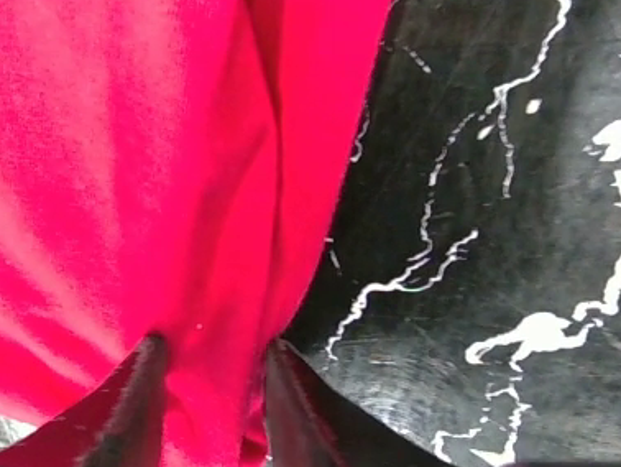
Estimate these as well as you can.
Straight-line range from the fingertips to the red cloth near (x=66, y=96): 7 cm.
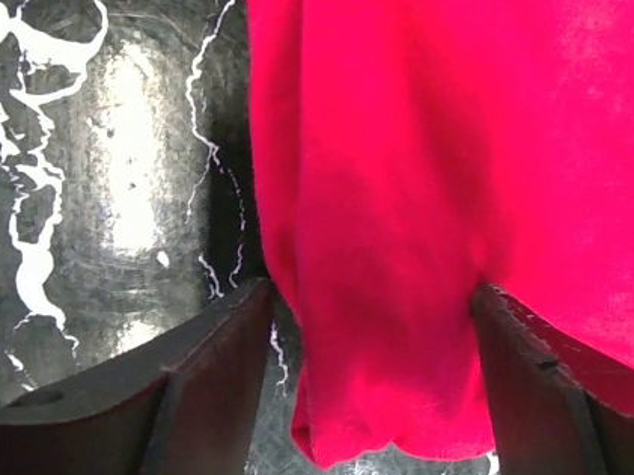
Straight-line range from the fingertips to the red cloth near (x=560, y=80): 7 cm.
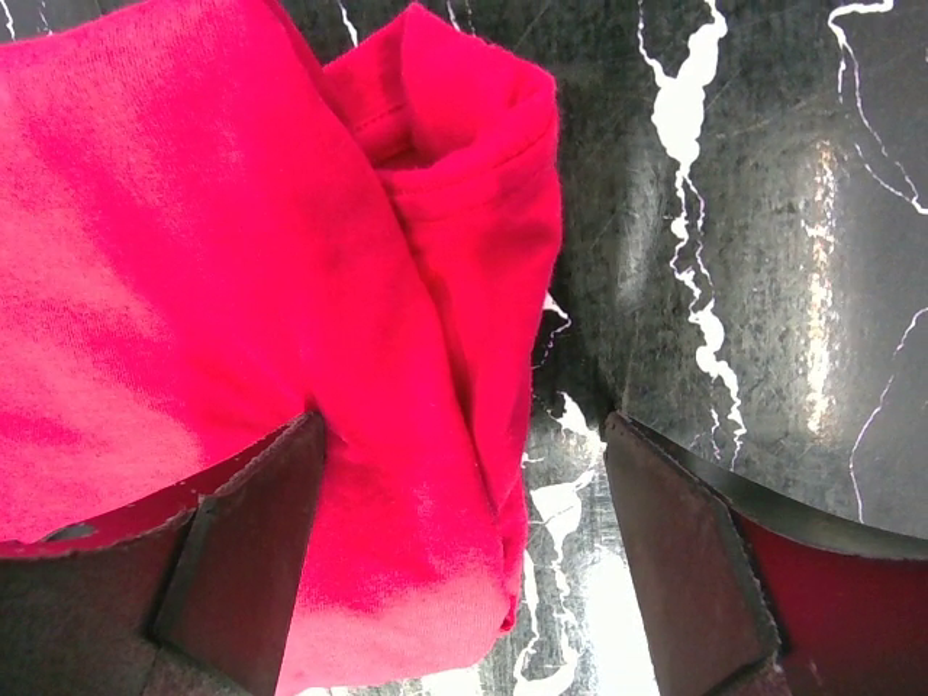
Straight-line range from the fingertips to the red cloth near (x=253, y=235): 7 cm.
